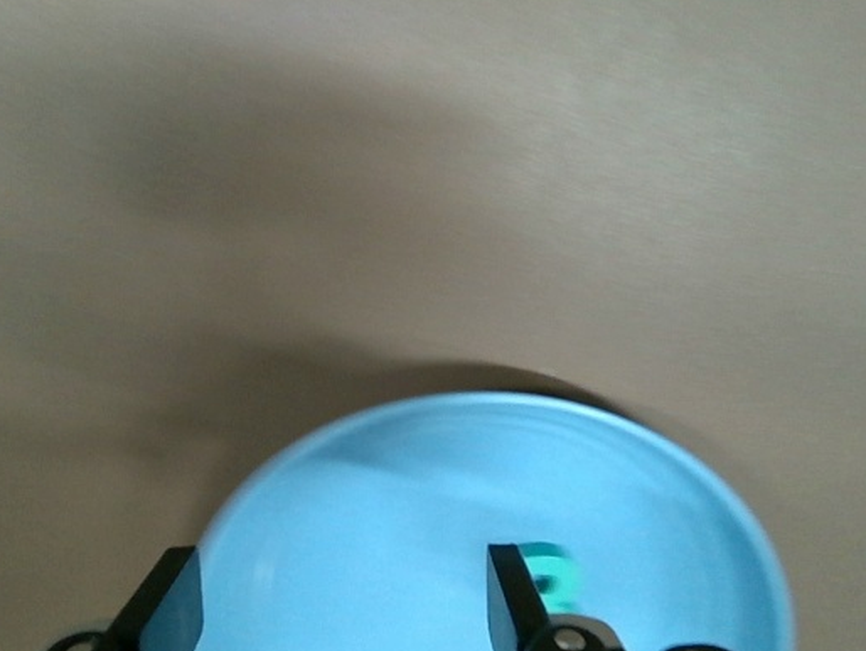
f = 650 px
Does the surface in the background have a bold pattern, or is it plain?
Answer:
It is a plain brownish-grey surface with soft shadows on it.
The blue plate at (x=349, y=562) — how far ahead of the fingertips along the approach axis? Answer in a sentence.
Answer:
Along the gripper's pointing direction, the blue plate at (x=349, y=562) lies ahead of the fingertips by 6.1 cm.
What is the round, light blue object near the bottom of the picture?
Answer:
A plate or shallow bowl
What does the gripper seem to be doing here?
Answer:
It seems to be picking up or putting down a small teal object at the light blue dish.
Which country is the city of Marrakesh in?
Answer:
Morocco
